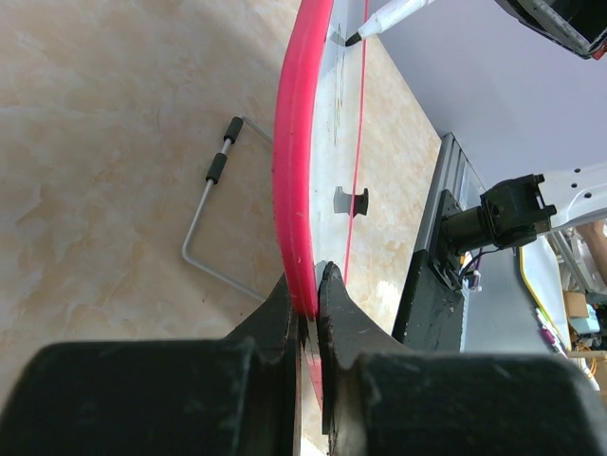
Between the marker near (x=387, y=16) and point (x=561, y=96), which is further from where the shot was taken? point (x=561, y=96)
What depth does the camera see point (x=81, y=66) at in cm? 23.5 cm
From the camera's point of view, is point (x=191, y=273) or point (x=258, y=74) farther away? point (x=258, y=74)
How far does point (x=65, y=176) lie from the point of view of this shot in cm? 21.0 cm
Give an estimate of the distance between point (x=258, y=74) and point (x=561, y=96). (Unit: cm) 60.7 cm
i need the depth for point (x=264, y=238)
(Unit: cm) 30.7 cm
